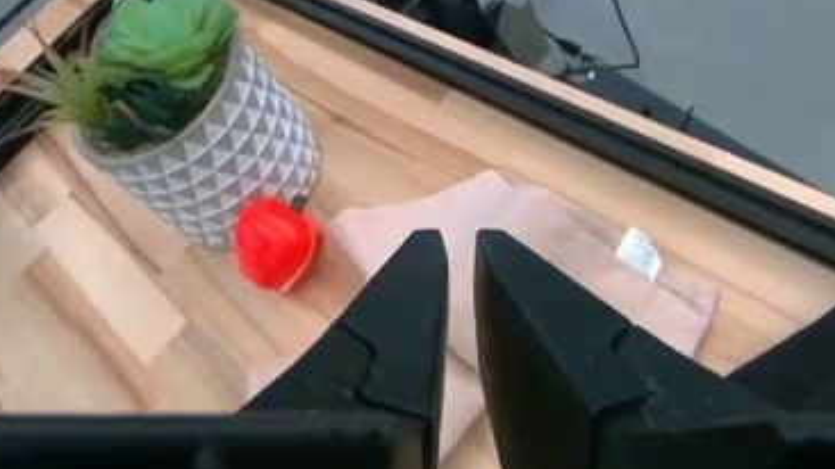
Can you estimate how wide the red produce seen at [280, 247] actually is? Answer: Just about 6.1cm.
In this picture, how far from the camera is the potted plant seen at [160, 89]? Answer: I'd estimate 45.4cm.
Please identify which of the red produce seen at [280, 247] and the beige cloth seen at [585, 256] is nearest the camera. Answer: The beige cloth, by the look of it.
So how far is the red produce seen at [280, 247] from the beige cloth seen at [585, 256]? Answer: My estimate is 19.6cm.
